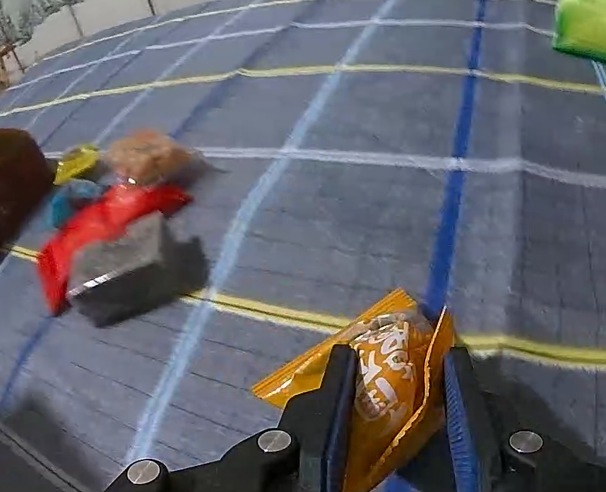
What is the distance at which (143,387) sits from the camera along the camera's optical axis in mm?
181

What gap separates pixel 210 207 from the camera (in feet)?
0.821

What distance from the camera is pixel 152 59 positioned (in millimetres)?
477

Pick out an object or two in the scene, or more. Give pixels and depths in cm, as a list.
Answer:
- orange packet (387, 389): 10.7 cm

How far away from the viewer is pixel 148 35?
573 millimetres

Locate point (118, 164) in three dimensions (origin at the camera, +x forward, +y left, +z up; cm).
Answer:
(26.5, 12.3, 5.2)

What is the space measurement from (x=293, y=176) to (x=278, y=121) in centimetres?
6.7

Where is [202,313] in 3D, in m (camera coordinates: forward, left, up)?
(0.201, 0.048, -0.031)

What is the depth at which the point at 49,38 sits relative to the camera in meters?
1.522

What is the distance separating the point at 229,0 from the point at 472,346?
0.635 m

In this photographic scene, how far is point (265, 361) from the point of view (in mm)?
175

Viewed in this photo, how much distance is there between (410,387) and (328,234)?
11.4 cm

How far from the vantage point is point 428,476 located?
0.128m

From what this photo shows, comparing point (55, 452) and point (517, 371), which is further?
point (55, 452)

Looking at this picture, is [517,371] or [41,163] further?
[41,163]

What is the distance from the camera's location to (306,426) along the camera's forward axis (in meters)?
0.088

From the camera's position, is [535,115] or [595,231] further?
[535,115]

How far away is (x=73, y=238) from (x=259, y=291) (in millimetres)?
137
